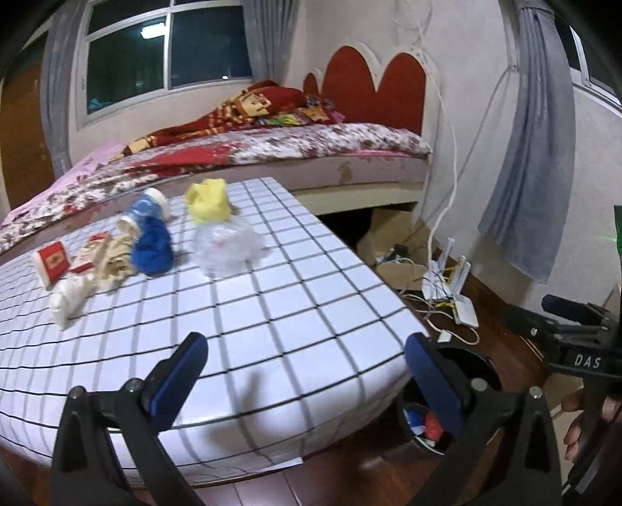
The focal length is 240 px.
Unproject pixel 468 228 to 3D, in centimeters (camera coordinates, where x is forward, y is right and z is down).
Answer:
(80.0, 67.3, -15.1)

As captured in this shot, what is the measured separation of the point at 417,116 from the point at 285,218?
878mm

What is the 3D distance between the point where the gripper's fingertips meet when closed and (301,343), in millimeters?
61

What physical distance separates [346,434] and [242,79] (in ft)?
7.510

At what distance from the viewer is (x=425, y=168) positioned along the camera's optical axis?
85.6cm

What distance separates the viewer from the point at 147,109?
130.9 cm

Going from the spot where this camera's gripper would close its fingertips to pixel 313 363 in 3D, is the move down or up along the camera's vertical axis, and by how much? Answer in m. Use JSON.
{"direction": "down", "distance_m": 0.039}

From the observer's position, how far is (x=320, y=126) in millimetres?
1165

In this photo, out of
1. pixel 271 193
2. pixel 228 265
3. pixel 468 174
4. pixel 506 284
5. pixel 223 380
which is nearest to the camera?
pixel 223 380

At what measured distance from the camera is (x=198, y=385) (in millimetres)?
152

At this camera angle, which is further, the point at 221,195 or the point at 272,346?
the point at 221,195

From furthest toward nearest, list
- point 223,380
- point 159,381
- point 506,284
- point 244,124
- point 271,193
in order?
point 244,124, point 506,284, point 271,193, point 223,380, point 159,381

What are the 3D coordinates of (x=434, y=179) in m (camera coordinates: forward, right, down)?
(0.895, 0.581, -0.383)

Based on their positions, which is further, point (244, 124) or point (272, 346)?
point (244, 124)

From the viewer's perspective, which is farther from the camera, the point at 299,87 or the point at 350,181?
the point at 299,87

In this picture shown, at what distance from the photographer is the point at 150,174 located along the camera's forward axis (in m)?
0.505

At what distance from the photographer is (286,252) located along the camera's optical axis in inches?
11.47

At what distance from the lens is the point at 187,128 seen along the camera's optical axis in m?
1.223

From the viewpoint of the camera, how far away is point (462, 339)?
25.80 inches

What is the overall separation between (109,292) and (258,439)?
0.863ft

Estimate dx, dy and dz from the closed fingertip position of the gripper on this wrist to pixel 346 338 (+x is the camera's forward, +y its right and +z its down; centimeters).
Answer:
(5.7, 3.5, 2.5)

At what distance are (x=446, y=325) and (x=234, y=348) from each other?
0.779 metres

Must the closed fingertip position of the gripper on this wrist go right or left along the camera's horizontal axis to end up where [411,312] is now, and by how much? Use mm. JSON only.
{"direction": "right", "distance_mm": 101}

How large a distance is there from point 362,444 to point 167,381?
556 mm

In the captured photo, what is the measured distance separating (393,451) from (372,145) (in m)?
0.921

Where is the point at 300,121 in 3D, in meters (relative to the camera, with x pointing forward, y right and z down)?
(1.206, -0.021, -0.835)

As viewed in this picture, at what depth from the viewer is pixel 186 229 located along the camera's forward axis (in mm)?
360
